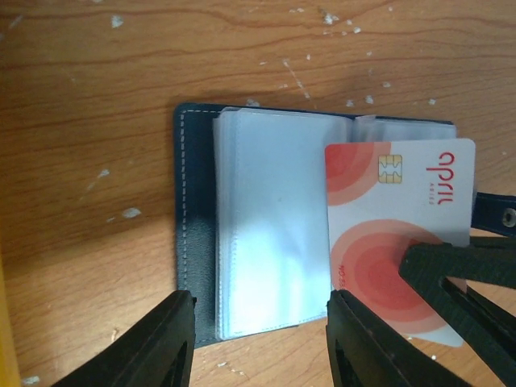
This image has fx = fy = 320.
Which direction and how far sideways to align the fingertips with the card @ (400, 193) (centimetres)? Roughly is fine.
right 6
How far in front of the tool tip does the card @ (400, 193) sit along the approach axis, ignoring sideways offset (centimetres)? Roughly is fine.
4
